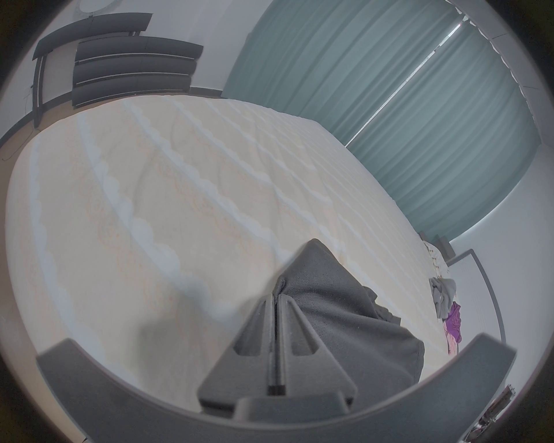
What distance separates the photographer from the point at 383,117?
3.242 ft

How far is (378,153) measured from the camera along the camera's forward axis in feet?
3.863

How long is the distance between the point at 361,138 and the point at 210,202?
5.110 feet

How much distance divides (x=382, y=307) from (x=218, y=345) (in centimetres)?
22.7

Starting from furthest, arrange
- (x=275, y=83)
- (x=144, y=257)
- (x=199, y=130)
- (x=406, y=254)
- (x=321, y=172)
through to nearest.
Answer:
(x=275, y=83), (x=406, y=254), (x=321, y=172), (x=199, y=130), (x=144, y=257)

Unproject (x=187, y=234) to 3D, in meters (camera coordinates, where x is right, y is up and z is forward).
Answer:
(-0.069, -0.010, 0.106)

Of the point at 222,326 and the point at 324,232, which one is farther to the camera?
the point at 324,232

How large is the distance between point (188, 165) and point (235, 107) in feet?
0.912

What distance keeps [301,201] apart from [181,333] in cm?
20.1

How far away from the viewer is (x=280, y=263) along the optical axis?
0.454 feet

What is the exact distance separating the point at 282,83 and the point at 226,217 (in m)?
1.782

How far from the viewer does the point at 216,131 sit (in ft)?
0.677

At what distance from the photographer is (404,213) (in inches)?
51.79

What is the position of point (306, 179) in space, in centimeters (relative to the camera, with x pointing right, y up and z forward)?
(5.6, 7.7, 26.7)

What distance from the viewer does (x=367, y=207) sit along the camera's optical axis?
1.315ft

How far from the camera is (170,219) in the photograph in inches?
4.08

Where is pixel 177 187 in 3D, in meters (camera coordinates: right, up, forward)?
(-0.091, 0.032, 0.122)

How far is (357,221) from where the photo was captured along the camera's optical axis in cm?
29.8

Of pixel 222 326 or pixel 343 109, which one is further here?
pixel 343 109

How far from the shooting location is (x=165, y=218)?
0.102m

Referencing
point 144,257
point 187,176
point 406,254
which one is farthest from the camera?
point 406,254

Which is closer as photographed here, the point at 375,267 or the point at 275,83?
the point at 375,267

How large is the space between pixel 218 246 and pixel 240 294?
0.042m
